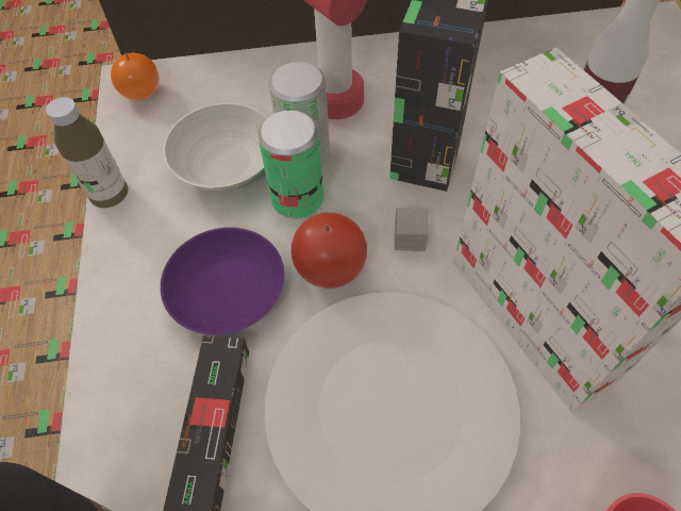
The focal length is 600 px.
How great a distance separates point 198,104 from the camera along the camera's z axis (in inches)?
33.45

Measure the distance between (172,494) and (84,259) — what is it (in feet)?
1.034

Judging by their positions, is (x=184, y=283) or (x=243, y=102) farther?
(x=243, y=102)

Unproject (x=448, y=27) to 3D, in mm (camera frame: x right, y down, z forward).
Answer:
(104, -220, 582)

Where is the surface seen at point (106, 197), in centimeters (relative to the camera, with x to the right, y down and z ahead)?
(-28.7, -7.1, 74.1)

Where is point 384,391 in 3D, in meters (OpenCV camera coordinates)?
(0.045, 0.138, 0.614)

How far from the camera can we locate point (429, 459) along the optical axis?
22.71 inches

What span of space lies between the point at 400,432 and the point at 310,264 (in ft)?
0.630

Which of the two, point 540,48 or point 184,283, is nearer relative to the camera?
point 184,283

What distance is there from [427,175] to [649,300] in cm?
35.8

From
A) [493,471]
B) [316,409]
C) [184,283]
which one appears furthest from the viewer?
[184,283]

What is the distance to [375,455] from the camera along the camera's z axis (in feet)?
1.904

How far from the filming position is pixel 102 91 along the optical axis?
0.870m

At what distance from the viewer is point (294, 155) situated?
64.0 centimetres

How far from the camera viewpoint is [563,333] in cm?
54.8

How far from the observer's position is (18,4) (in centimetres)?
219.6

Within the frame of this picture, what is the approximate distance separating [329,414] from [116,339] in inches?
9.81

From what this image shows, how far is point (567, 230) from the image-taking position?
47.4 cm

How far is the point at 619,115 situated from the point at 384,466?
36.9 centimetres

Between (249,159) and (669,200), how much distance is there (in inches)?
20.64

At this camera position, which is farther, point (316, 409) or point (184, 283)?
point (184, 283)

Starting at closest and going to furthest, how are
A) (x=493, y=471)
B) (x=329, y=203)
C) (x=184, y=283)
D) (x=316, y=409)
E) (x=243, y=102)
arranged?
(x=493, y=471) < (x=316, y=409) < (x=184, y=283) < (x=329, y=203) < (x=243, y=102)

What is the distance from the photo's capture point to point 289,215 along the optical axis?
73.0 cm
